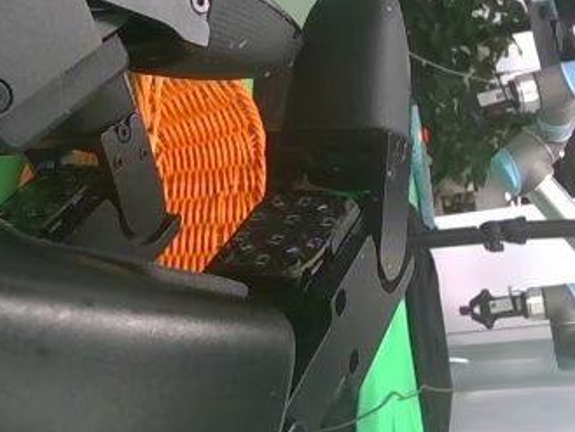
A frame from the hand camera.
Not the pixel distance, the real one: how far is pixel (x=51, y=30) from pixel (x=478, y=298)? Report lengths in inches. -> Around 59.7 in.
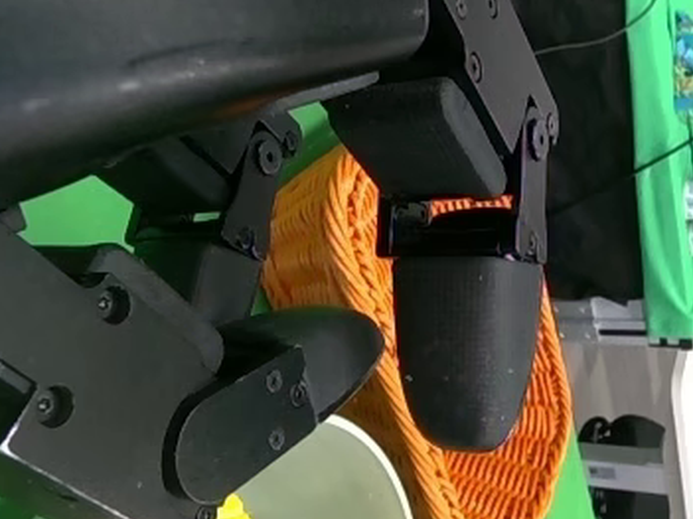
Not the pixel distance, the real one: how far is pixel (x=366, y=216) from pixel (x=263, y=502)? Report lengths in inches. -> Around 6.5 in.
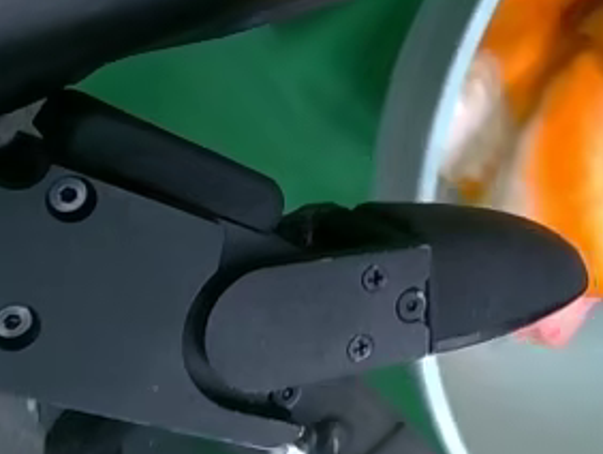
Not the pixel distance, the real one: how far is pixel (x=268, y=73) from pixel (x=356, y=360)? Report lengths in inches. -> Around 5.1 in.
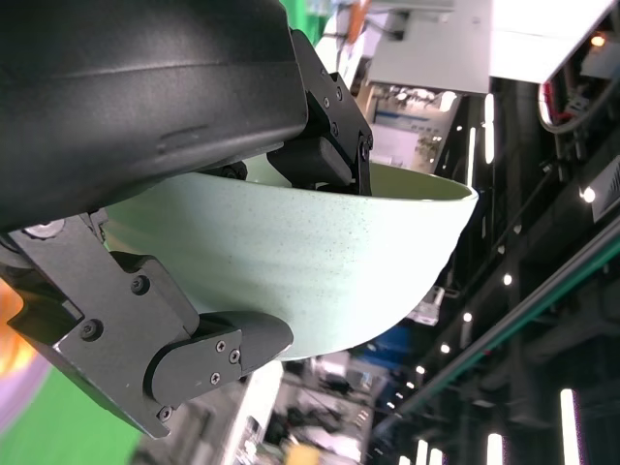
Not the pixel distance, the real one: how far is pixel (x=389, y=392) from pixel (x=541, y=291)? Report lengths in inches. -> Around 145.3 in.
